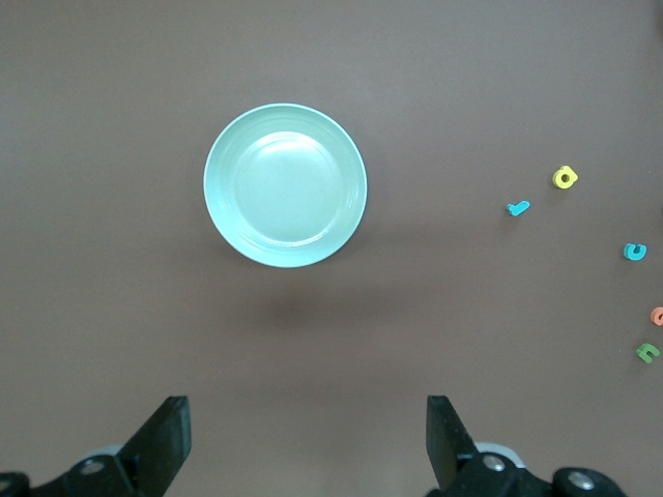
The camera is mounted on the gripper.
> How far back from the lens is the point at (586, 129)? [meters] Return JSON.
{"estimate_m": 0.498}
> Along the viewing direction, how far away is the point at (555, 164)? [meters] Return JSON.
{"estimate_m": 0.507}
> please estimate depth for the point at (85, 152)
[meters] Return JSON.
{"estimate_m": 0.496}
